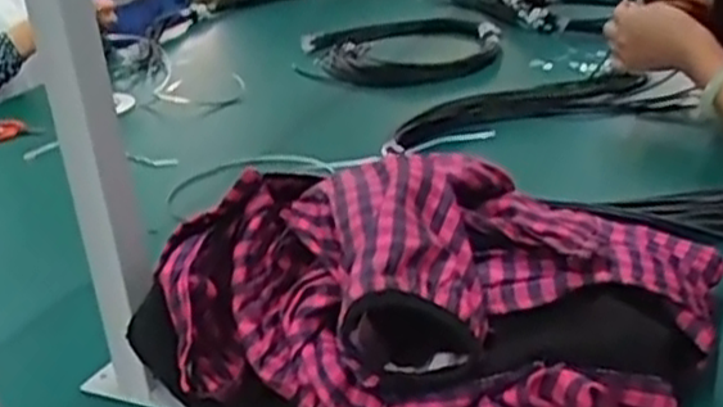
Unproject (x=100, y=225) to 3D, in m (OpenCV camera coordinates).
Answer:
(-0.181, 0.015, 0.626)

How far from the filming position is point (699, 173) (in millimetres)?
999

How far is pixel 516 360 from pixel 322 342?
13.1 cm

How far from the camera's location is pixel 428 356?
0.557 metres

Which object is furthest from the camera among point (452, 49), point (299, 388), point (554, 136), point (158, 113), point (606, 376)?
point (452, 49)

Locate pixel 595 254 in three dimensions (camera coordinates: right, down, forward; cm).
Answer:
(15.5, 3.4, 59.9)

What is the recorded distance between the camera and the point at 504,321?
0.581 meters

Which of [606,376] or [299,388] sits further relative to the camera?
[299,388]

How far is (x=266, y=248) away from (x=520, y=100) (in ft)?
1.771

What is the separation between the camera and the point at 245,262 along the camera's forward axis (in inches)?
25.09

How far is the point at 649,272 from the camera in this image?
2.015ft

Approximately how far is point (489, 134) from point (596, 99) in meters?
0.141

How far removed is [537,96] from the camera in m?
1.118

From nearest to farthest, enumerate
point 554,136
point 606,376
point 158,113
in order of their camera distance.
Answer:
point 606,376 → point 554,136 → point 158,113

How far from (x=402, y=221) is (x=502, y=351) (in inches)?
3.97

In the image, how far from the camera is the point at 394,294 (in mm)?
519

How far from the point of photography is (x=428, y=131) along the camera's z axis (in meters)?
1.213

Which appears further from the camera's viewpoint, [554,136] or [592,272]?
[554,136]

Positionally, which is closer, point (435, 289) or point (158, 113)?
point (435, 289)

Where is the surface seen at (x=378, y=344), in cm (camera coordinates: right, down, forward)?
(1.1, 9.1, 58.0)

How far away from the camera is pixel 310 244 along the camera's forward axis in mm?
641

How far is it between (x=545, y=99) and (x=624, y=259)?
0.529 metres

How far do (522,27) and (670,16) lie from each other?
2.187 feet
